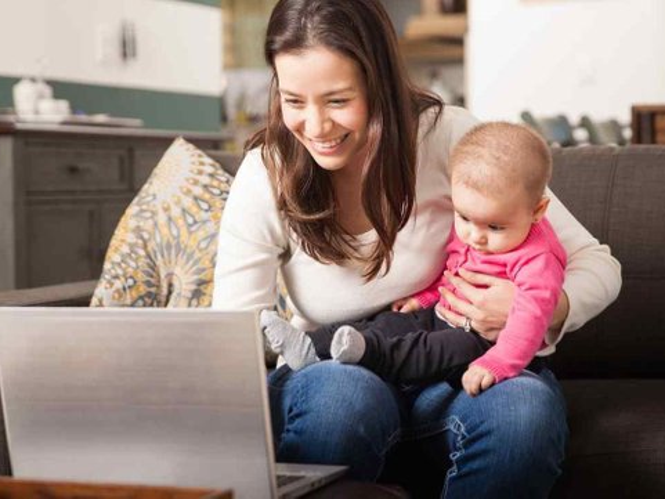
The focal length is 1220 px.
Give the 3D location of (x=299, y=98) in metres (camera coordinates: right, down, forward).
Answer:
(-0.05, -0.21, 1.71)

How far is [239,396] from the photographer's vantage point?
1.29 m

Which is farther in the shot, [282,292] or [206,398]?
[282,292]

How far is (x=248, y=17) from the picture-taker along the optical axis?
31.9 feet

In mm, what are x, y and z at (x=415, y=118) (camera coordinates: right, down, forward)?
(127, -200, 1857)

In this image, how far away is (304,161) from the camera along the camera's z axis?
183cm

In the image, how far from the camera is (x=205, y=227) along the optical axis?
236 cm

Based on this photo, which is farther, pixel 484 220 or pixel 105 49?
pixel 105 49

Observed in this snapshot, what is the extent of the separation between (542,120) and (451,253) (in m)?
3.72

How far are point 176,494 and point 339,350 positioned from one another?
22.5 inches

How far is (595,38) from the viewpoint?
758cm

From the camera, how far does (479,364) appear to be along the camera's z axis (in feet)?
5.57

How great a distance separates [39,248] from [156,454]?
2.63 m

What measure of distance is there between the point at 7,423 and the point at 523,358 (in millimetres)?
700

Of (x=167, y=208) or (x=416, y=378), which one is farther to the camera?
(x=167, y=208)

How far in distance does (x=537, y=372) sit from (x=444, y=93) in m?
7.45

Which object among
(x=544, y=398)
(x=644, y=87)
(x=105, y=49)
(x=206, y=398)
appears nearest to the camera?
(x=206, y=398)

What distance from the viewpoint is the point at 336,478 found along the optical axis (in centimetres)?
149

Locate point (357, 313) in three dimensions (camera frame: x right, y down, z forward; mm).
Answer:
(39, 100, 1913)

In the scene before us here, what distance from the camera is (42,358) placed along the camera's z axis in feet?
4.46

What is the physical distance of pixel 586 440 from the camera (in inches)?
73.7

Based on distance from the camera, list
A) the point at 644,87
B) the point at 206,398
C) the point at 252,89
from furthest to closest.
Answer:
the point at 252,89 → the point at 644,87 → the point at 206,398

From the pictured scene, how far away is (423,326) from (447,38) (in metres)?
7.35
